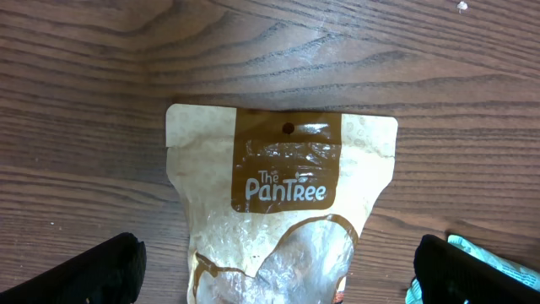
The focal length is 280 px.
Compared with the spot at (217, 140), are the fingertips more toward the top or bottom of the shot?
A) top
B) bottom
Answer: B)
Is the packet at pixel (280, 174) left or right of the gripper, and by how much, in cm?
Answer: 0.6 cm right
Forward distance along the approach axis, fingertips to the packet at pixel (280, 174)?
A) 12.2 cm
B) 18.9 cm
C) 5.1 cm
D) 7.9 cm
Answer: D)
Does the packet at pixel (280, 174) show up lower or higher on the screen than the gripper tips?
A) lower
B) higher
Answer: B)
